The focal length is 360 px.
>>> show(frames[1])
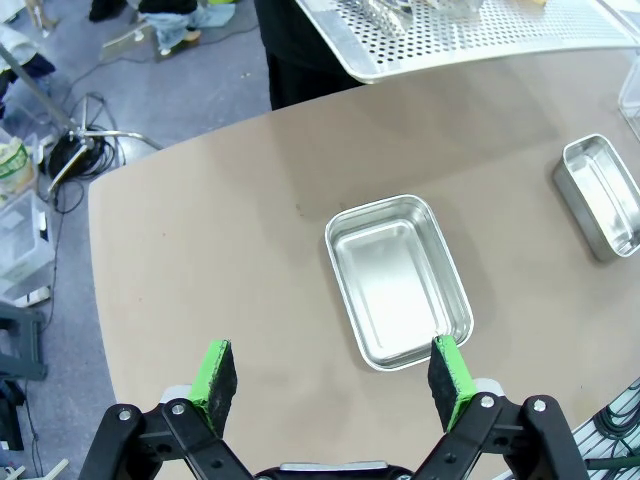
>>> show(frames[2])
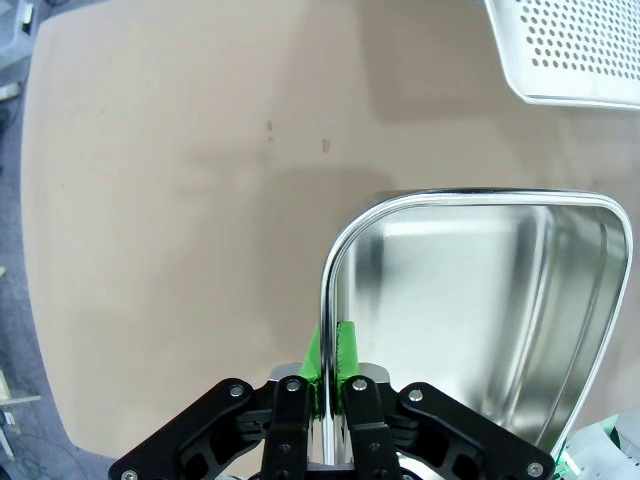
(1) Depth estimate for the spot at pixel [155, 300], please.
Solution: The spot at pixel [155, 300] sits about 14.2 inches away.
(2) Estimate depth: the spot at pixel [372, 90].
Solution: Maybe 13.3 inches.
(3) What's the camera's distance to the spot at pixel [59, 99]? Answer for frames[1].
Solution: Close to 69.5 inches.
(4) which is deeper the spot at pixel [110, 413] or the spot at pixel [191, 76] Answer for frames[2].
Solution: The spot at pixel [110, 413] is further.
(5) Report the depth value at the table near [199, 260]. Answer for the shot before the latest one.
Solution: Its depth is about 18.0 inches.
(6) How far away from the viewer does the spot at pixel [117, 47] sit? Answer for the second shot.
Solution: The depth is 12.5 inches.
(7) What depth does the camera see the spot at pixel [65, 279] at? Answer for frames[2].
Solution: About 13.9 inches.
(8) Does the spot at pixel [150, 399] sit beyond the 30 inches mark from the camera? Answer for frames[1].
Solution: No.
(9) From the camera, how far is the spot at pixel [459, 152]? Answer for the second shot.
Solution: Looks like 13.8 inches.
